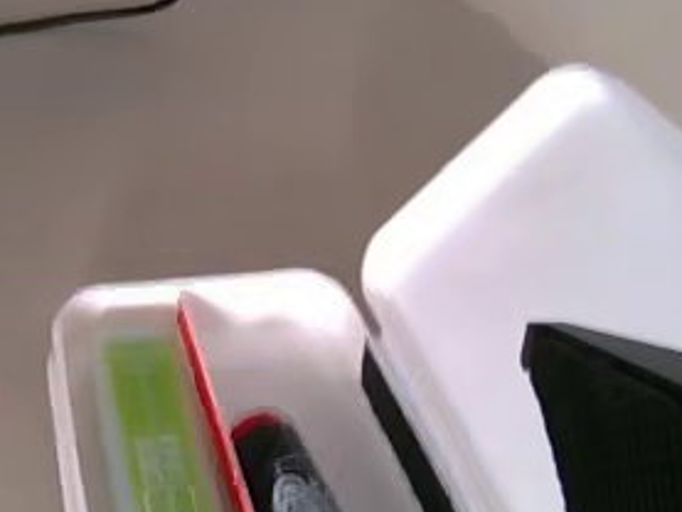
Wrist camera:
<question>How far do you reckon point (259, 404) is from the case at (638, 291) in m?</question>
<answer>0.097 meters</answer>
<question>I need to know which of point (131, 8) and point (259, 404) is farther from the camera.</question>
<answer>point (131, 8)</answer>
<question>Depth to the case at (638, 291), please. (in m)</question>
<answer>0.225 meters</answer>
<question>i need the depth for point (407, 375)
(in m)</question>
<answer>0.256 meters</answer>
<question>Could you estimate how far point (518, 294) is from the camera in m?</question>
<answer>0.248 meters</answer>
